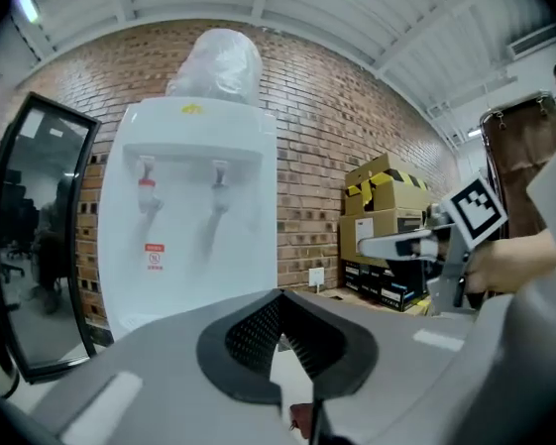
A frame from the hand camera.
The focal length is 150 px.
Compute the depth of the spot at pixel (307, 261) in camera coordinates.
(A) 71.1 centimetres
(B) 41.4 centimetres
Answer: A
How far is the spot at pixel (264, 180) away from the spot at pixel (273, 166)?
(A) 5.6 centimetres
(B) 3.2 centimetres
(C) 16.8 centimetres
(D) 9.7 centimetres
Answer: B
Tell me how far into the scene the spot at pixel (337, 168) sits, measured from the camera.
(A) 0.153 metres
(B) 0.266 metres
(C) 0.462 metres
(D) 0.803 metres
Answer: D
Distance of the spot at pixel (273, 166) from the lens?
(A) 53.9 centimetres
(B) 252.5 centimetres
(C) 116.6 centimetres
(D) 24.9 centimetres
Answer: D
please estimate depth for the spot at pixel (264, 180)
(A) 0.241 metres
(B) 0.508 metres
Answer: A
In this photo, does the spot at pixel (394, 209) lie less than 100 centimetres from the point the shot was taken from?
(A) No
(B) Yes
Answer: B
